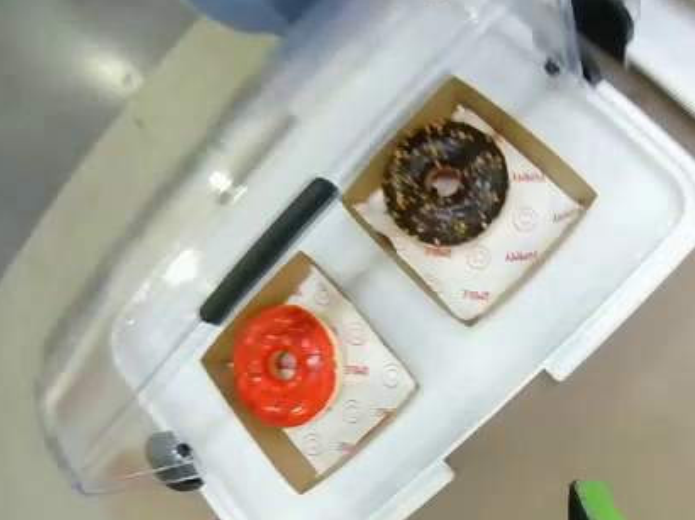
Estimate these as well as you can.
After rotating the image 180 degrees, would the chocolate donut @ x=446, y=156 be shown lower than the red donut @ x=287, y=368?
yes
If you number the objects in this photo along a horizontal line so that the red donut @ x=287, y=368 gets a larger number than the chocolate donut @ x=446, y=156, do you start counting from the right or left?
right
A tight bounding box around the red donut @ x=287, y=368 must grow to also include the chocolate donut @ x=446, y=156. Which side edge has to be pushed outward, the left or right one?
right
